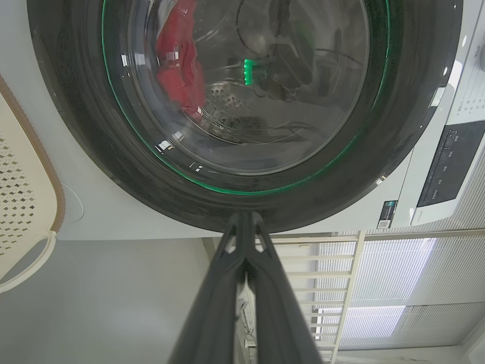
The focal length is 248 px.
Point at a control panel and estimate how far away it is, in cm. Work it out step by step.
Position in the image: (450, 162)
Edge pixels: (434, 204), (467, 122)
Span in the image = √((467 − 434)² + (204 − 122)²) = 88 px
Actual span ≈ 13.1 cm
Depth = focal length × actual span / span in the image = 248 × 13.1 / 88 = 36.9 cm
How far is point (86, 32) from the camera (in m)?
0.30
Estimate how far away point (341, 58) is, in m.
0.33
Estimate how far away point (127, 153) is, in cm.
37.0
